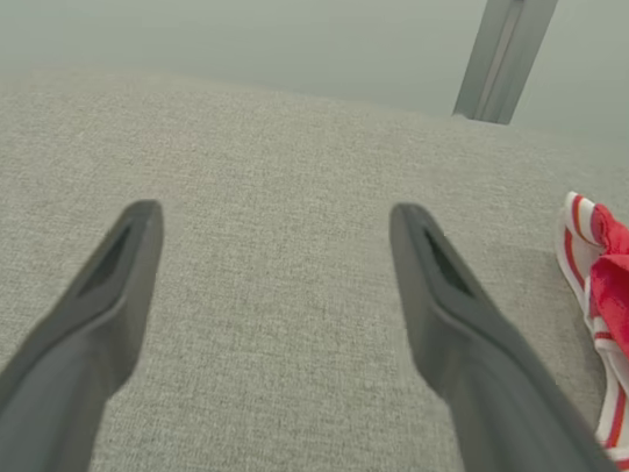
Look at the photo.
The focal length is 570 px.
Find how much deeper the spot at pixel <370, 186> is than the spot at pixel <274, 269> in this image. The gap is 7.0 centimetres.
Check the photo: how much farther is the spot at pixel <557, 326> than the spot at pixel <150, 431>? Around 7.2 centimetres, I think.
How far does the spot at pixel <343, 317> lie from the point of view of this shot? Depth: 26.6 centimetres.
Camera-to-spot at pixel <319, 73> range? Around 78.2 centimetres.
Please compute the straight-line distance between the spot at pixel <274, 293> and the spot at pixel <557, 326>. Straight line: 13.4 centimetres.
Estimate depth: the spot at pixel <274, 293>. Depth: 27.0 centimetres.
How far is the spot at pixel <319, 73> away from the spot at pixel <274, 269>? I'd say 55.5 centimetres.
